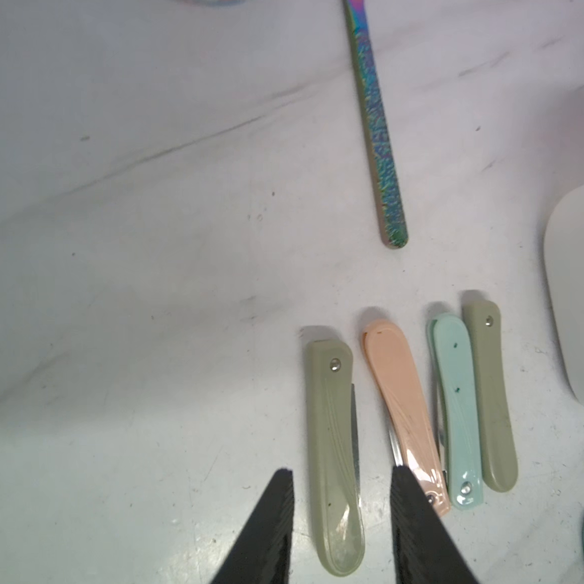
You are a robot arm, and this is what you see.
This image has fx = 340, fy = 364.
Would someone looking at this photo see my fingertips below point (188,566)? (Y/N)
N
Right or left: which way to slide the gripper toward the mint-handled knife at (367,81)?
right
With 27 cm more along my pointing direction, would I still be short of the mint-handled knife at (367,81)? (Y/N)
N
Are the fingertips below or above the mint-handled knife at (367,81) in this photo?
below
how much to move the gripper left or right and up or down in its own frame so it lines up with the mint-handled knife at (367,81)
1.9 cm right / 9.9 cm up
